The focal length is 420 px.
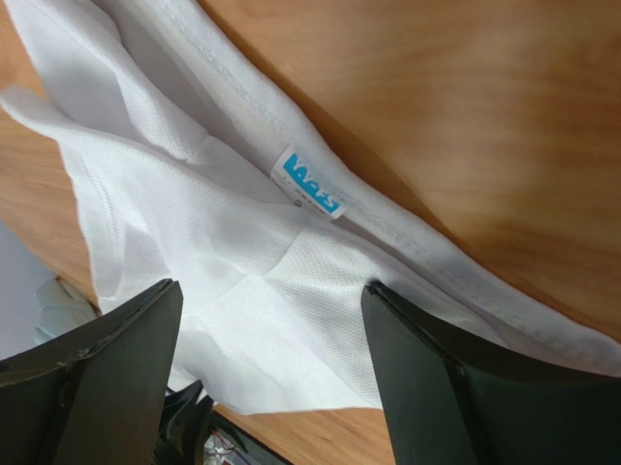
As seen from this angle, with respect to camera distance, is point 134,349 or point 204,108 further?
point 204,108

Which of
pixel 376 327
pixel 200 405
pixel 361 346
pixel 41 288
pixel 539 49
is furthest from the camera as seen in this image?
pixel 41 288

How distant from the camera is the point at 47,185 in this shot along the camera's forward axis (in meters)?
0.32

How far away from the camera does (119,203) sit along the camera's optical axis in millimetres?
203

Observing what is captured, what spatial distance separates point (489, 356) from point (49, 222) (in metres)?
0.45

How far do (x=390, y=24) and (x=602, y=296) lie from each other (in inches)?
3.13

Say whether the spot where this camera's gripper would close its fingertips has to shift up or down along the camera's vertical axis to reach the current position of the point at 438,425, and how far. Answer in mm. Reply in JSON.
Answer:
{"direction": "down", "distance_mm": 19}

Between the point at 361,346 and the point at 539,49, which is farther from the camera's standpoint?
the point at 361,346

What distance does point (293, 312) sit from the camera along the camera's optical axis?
0.17m

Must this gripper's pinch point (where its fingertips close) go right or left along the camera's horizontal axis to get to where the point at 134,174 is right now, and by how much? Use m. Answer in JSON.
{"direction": "left", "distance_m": 0.056}

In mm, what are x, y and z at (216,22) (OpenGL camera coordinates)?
(-25, 56, -109)

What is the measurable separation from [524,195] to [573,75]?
0.03 m

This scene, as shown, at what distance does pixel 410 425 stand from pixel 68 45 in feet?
0.53

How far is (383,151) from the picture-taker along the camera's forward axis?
0.356ft

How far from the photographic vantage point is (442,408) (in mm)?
77

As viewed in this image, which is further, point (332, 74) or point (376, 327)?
point (376, 327)

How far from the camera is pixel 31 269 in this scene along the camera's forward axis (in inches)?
28.85

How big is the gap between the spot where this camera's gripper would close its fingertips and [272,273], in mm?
3

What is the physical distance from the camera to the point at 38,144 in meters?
0.26

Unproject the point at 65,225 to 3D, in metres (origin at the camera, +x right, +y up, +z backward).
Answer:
(-0.230, 0.007, -0.371)

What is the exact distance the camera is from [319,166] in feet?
0.39

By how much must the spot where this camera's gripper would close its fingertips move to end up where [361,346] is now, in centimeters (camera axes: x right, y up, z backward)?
(3.4, -2.8, -1.7)

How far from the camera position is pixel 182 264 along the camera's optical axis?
0.19 meters

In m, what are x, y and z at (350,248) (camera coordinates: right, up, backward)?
(0.012, -0.005, -0.129)

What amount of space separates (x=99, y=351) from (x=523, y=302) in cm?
10.5

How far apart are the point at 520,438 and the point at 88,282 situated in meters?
0.58

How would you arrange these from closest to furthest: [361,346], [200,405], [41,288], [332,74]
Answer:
1. [332,74]
2. [361,346]
3. [200,405]
4. [41,288]
